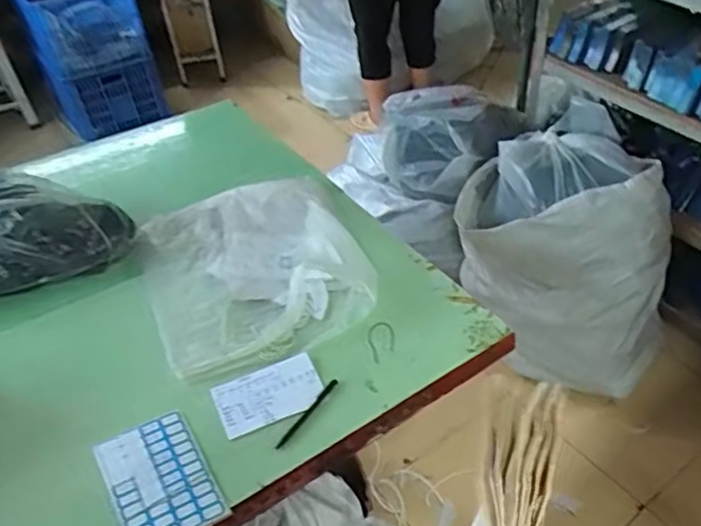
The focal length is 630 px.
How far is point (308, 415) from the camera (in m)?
0.944
